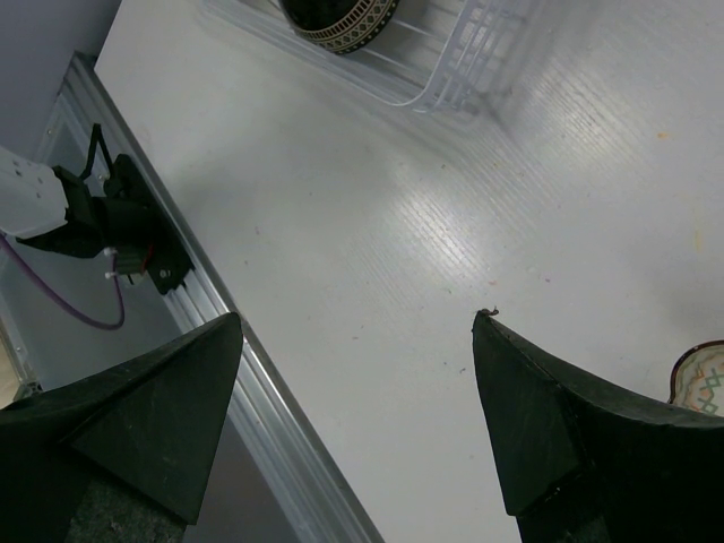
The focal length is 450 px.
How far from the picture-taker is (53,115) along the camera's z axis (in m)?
0.696

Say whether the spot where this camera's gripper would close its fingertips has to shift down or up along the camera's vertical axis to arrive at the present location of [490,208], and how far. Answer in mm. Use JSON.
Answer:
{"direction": "up", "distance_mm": 66}

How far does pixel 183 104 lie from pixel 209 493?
1.613 feet

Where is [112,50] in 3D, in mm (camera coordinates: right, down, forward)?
(-358, -303, 610)

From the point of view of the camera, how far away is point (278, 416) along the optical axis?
1.611 ft

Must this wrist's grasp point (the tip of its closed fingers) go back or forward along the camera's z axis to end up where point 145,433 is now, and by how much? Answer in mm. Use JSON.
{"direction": "back", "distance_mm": 62}

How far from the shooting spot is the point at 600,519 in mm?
69

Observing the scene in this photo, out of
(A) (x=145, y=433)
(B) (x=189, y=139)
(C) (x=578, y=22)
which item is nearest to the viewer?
(A) (x=145, y=433)

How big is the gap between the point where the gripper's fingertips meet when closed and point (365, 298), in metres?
0.272

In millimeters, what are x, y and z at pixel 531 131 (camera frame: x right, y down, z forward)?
(120, -103, 332)

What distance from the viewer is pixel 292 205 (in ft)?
1.510

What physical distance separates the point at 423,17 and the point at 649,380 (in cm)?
32.9

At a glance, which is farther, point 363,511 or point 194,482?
point 363,511

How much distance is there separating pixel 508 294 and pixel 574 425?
0.942ft

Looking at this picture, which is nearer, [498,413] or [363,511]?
[498,413]

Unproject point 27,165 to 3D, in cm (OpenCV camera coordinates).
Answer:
(-32.4, -9.8, 41.5)

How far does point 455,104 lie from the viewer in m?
0.359

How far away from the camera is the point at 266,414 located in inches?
19.76

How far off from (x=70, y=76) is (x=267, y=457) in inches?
24.52

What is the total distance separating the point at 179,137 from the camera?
54.8 centimetres

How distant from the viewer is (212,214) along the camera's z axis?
52.6 cm

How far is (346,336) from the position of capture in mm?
437

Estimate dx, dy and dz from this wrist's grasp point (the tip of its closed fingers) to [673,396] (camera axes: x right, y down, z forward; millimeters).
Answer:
(188, 58, 116)

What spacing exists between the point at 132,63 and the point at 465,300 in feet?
1.780

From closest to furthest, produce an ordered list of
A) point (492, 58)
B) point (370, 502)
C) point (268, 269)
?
point (492, 58) → point (370, 502) → point (268, 269)

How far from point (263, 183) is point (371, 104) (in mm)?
151

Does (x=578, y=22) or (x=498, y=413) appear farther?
(x=578, y=22)
